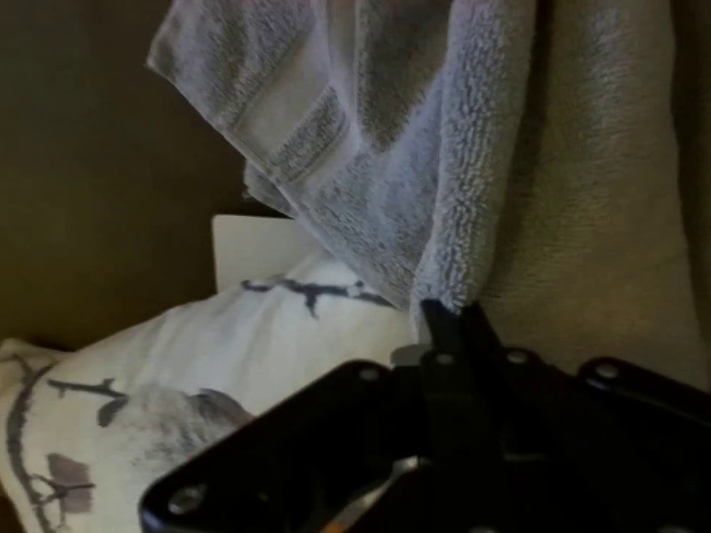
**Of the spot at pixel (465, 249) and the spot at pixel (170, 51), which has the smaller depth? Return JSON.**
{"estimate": "spot at pixel (465, 249)"}

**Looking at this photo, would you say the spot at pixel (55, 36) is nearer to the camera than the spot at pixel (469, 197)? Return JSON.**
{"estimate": false}

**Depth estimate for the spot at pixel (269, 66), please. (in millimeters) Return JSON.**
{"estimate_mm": 290}

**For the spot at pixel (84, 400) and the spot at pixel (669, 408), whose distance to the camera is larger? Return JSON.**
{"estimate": "spot at pixel (84, 400)"}

